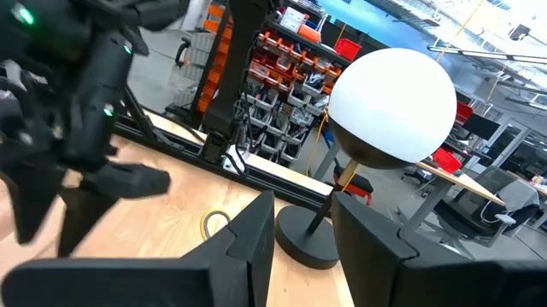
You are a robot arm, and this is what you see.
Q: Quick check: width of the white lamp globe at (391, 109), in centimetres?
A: Roughly 18.4 cm.
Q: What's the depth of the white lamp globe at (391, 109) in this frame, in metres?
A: It's 0.398 m away.
